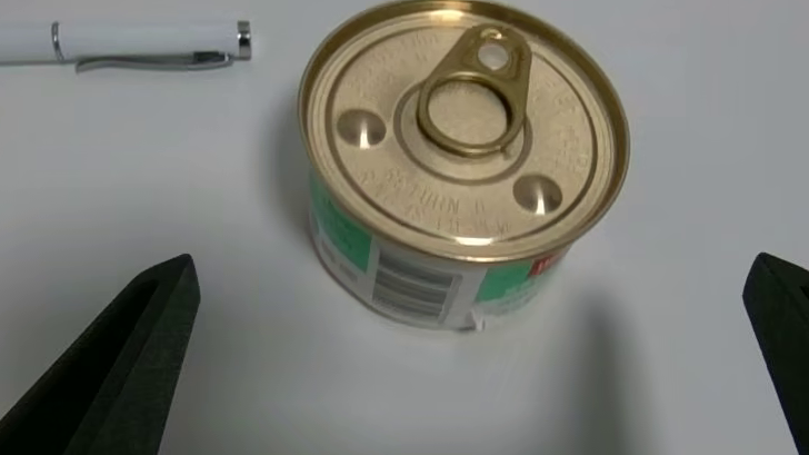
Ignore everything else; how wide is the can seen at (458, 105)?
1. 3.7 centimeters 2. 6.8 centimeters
2
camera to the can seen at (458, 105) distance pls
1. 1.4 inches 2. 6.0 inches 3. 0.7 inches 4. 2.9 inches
2
